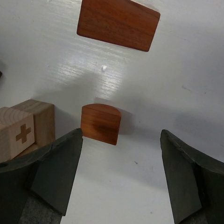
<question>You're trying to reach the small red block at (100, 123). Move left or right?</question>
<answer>Left, I think.</answer>
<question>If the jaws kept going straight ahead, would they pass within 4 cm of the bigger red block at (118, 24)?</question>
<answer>no</answer>
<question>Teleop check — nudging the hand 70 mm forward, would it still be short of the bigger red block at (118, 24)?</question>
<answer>no</answer>
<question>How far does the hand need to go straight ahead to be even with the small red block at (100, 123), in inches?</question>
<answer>Around 0.5 in forward.</answer>
